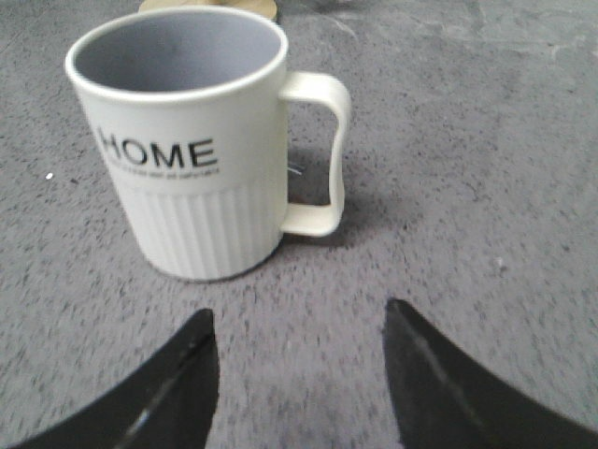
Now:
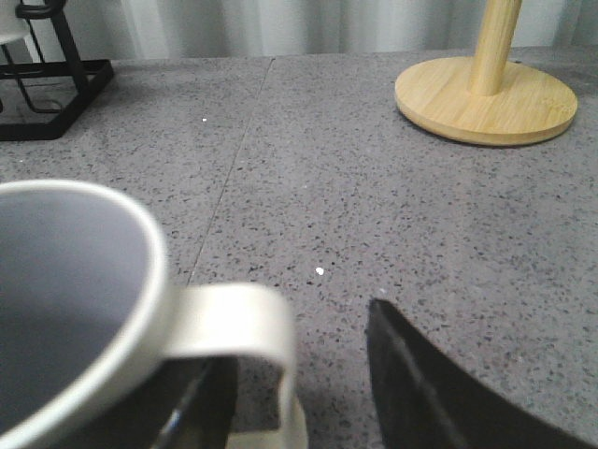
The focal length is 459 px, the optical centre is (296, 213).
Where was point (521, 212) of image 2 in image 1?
hidden
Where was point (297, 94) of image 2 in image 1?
[74, 12]
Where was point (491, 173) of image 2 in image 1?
hidden
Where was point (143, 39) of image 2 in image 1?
out of view
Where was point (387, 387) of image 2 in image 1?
on the gripper
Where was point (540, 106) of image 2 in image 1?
hidden
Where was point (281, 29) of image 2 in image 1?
out of view
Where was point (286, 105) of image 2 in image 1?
[59, 21]
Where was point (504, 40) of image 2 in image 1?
out of view
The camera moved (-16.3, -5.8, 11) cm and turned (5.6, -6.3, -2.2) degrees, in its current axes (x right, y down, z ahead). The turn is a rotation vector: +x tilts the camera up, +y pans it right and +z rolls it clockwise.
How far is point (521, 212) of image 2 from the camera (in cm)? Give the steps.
In image 1: hidden, so can't triangulate
Estimated depth: about 25.1 cm
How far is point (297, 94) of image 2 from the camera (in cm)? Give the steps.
In image 1: (74, 12)
Lens distortion: small
Corrected for the turn = (74, 12) rotated by (-5.6, 6.3, 2.2) degrees = (146, 64)
Shift in x = 146 - 297 = -151 px
Pixels from centre = 146 - 296 = -150 px
Depth = (focal length * move right - pixels from centre * move ahead) / shift = (459 * (-16.3) - (-150) * 11) / (-151) = (-7481.7 - (-1650)) / (-151) = -5831.7 / (-151) = 38.6 cm
